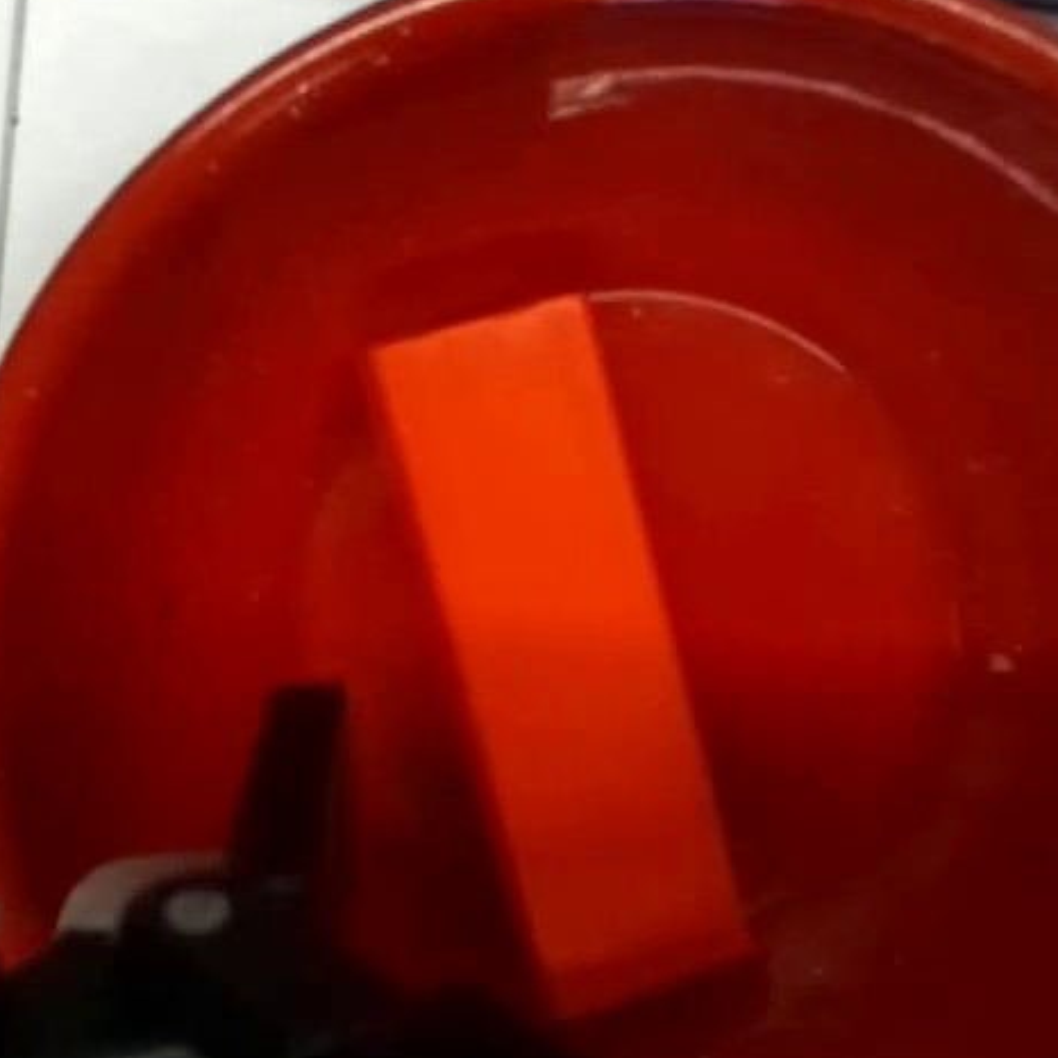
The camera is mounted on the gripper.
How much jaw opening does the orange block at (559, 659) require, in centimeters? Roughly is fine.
Approx. 3cm.
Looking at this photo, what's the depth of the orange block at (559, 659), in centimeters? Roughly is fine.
Approx. 21cm.
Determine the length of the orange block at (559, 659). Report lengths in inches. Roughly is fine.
Approx. 4in.
